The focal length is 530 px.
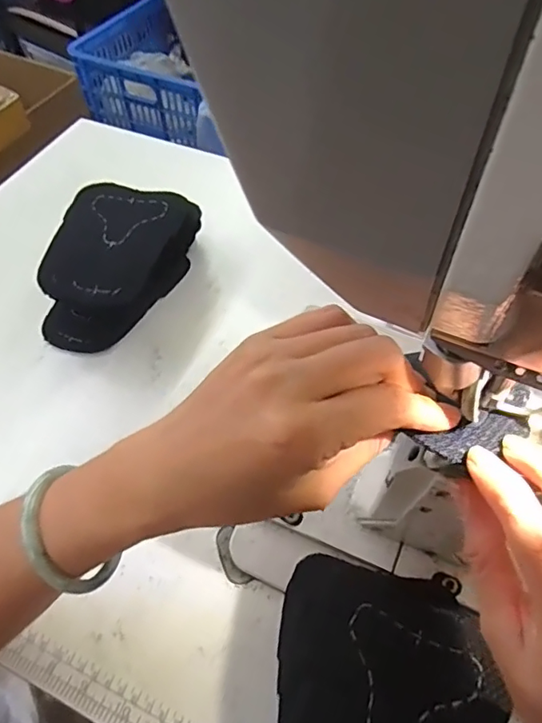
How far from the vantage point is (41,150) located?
0.631 metres

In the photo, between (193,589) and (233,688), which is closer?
(233,688)

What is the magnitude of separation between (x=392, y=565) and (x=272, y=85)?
0.314 meters

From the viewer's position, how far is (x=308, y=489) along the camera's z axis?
0.202 meters

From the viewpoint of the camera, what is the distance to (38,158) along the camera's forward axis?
62.6 centimetres

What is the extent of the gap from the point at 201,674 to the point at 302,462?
232 mm

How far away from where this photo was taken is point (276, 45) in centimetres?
12.3

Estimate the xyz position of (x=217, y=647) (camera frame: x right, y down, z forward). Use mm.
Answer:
(-35, 186, 345)

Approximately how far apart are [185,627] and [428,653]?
0.158 m

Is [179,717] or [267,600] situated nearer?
[179,717]

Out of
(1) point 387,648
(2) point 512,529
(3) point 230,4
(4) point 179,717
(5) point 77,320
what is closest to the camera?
(3) point 230,4

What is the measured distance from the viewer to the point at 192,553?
0.378 meters

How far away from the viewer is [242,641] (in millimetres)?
346

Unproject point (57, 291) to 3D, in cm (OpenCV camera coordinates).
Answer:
(-17.8, -5.8, 44.2)

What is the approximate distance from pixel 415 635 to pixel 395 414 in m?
0.164

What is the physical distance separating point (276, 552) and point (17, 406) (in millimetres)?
262

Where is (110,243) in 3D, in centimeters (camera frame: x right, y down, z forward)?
(-13.7, -10.1, 45.4)

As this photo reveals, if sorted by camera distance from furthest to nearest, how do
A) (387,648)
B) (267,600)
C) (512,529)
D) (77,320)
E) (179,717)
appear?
(77,320) > (267,600) > (179,717) > (387,648) > (512,529)

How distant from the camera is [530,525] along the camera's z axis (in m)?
0.181

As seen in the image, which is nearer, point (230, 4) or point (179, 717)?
point (230, 4)

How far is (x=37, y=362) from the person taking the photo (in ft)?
1.550

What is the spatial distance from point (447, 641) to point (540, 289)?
0.217m

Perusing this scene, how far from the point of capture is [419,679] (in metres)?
0.275
